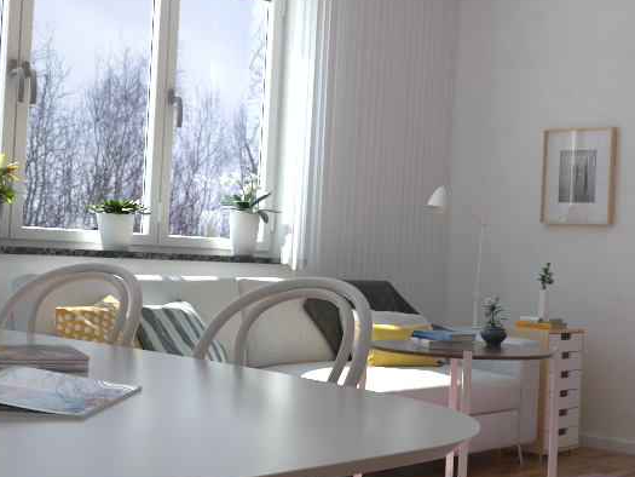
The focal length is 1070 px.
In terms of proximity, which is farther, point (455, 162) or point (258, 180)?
point (455, 162)

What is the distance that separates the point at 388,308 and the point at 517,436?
3.09 ft

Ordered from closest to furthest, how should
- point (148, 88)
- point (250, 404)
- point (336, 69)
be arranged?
1. point (250, 404)
2. point (148, 88)
3. point (336, 69)

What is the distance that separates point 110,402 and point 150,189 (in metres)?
3.91

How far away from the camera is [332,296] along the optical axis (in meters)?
1.84

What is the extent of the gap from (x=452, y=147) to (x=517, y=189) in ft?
1.78

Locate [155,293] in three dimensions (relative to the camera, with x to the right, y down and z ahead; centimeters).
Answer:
(-65, 22, 444)

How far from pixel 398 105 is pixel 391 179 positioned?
41 cm

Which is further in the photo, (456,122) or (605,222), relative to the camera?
(456,122)

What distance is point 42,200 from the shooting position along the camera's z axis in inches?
188

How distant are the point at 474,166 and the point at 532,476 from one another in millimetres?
2108

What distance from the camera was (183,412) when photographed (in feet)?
4.07

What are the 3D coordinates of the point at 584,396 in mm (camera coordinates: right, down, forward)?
(1445, 855, 5699)

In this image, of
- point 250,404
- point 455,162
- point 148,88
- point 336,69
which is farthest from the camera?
point 455,162

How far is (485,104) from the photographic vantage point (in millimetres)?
6253

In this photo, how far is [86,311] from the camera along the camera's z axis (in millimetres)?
3899

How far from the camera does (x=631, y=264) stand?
18.2 ft

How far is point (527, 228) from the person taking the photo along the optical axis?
6.01m

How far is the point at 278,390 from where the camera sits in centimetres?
147

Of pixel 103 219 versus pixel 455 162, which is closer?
pixel 103 219

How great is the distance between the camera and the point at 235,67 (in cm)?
553

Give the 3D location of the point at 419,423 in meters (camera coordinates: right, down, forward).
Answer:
(0.12, 0.21, 1.22)

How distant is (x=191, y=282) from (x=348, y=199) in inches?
51.7
